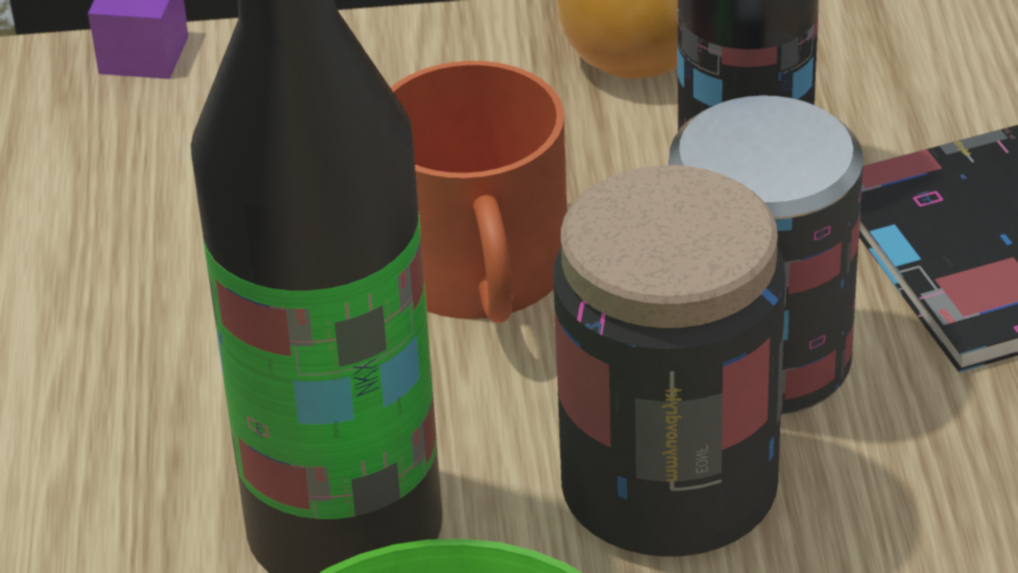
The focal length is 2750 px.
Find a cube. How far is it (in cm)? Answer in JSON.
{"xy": [137, 37], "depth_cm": 127.2}
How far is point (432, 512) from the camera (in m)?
1.04
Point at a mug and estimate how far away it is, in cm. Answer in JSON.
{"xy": [492, 212], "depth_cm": 109.5}
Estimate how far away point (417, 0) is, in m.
1.69
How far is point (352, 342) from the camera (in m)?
0.95
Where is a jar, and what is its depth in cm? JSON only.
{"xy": [669, 360], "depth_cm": 96.7}
